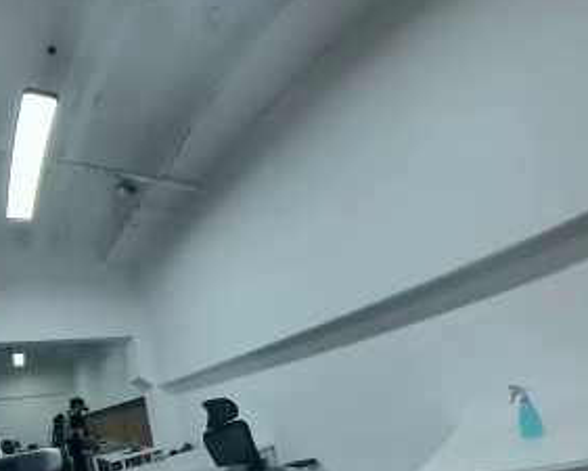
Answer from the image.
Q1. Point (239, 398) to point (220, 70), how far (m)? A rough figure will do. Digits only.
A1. 2.4

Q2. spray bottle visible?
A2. yes

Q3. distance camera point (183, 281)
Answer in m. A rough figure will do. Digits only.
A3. 2.7

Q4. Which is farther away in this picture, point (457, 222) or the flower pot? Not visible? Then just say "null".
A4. null

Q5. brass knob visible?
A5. no

